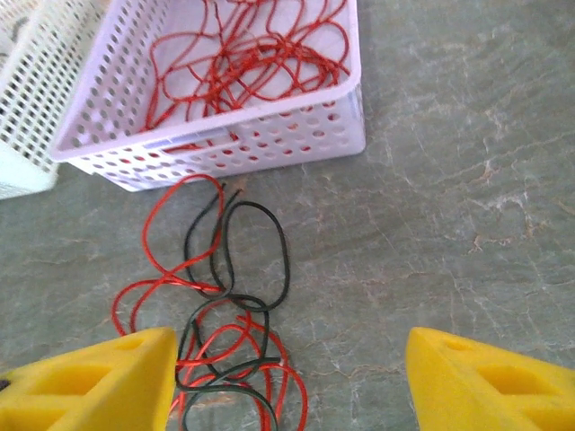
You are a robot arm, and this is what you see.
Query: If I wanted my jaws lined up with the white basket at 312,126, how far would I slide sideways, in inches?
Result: 0.6 inches to the right
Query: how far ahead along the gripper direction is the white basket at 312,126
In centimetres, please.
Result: 17.6 centimetres
